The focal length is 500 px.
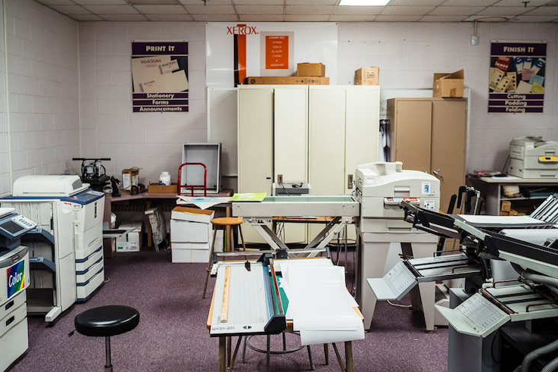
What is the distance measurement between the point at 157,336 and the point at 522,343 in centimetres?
258

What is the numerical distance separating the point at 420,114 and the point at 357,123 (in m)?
0.74

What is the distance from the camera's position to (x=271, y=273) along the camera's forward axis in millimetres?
2676

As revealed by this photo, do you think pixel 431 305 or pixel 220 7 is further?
pixel 220 7

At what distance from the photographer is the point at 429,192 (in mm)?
3718

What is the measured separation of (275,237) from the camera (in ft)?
13.1

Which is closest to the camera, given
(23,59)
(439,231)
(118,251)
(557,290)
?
(557,290)

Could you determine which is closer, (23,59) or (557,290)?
(557,290)

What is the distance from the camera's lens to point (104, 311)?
2.61m

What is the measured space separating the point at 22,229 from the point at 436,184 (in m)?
2.91

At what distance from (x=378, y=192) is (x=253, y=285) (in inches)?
61.4

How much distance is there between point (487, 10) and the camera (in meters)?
5.71

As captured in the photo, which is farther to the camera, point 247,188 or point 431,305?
point 247,188

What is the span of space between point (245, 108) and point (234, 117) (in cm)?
53

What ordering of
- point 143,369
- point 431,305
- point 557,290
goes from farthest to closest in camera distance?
1. point 431,305
2. point 143,369
3. point 557,290

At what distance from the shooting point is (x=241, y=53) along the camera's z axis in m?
6.32

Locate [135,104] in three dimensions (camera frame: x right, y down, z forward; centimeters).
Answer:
(-184, -104, 640)

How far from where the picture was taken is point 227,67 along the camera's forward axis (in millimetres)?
6327

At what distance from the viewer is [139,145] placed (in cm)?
645

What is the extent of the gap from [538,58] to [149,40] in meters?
4.95

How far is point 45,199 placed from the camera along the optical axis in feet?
13.1

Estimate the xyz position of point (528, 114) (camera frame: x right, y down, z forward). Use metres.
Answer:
(3.22, -0.92, 6.41)

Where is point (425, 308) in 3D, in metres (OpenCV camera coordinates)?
(1.13, 0.94, 3.83)
